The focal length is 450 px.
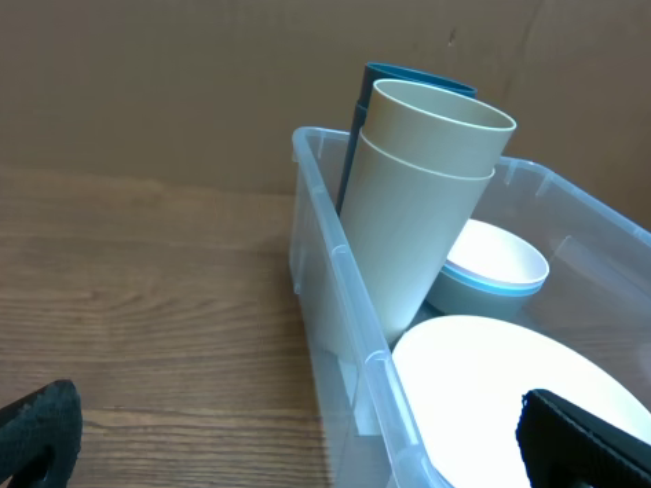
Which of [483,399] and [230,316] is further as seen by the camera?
[230,316]

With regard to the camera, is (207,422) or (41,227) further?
(41,227)

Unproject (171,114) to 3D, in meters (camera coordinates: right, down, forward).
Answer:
(-0.193, -0.161, 0.548)

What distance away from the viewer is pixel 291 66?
54.5cm

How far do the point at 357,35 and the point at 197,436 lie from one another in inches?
18.58

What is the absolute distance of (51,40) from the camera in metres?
0.483

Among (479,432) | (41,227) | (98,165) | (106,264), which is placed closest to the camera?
(479,432)

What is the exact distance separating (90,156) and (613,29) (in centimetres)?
69.2

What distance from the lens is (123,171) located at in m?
0.573

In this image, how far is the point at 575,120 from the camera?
65.3 centimetres

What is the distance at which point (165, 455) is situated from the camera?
0.842 feet

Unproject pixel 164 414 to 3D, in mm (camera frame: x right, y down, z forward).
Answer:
(-104, 110, 281)

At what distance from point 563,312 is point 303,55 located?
0.402 metres

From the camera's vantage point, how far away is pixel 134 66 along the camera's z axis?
1.680ft

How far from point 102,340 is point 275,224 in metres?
0.263

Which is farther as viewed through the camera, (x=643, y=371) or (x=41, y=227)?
(x=41, y=227)

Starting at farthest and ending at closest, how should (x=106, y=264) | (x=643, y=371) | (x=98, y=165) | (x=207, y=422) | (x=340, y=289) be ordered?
1. (x=98, y=165)
2. (x=106, y=264)
3. (x=643, y=371)
4. (x=207, y=422)
5. (x=340, y=289)

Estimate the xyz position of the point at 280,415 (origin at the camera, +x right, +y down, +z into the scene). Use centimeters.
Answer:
(-3.1, 11.6, 30.0)

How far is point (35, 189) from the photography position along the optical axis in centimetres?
49.9

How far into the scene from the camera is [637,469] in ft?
0.215

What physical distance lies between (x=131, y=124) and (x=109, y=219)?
0.460ft

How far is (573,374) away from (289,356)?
21.9 cm

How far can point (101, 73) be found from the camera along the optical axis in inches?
20.03
